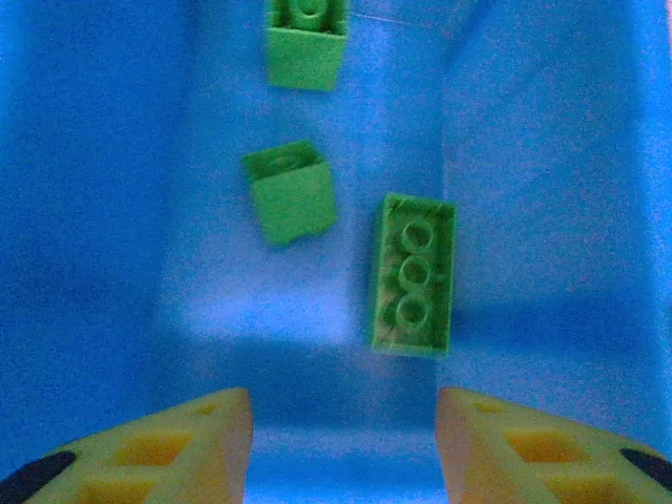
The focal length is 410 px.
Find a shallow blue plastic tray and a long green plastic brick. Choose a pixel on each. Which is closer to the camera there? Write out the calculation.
Shallow blue plastic tray: at (546, 158), depth ≈ 12.2 cm
Long green plastic brick: at (413, 275), depth ≈ 17.2 cm
Compare the depths: 12.2 < 17.2
Closer to the camera: shallow blue plastic tray
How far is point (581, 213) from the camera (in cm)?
10.6
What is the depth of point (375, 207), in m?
0.19
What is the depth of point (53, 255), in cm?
9.2
